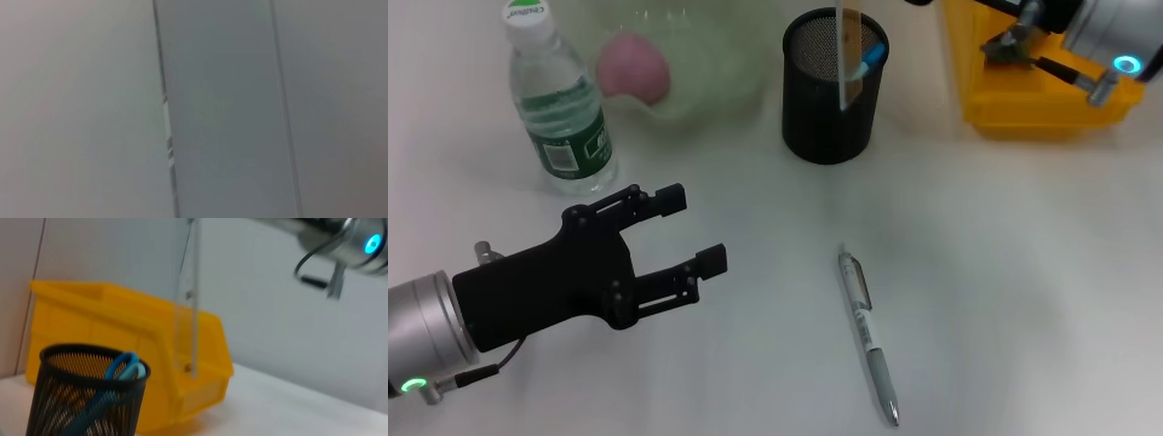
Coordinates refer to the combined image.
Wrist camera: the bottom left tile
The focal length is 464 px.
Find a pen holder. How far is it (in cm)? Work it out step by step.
Location: (87, 402)
Opposite edges: (33, 397), (139, 416)
Apparent size = sqrt((139 - 33)**2 + (416 - 397)**2) = 108 px
True size ~ 7.7 cm
Depth = focal length * true size / apparent size = 464 * 7.7 / 108 = 33.1 cm
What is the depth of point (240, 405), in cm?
63.8
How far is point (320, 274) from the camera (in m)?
0.825
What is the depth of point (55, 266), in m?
0.594
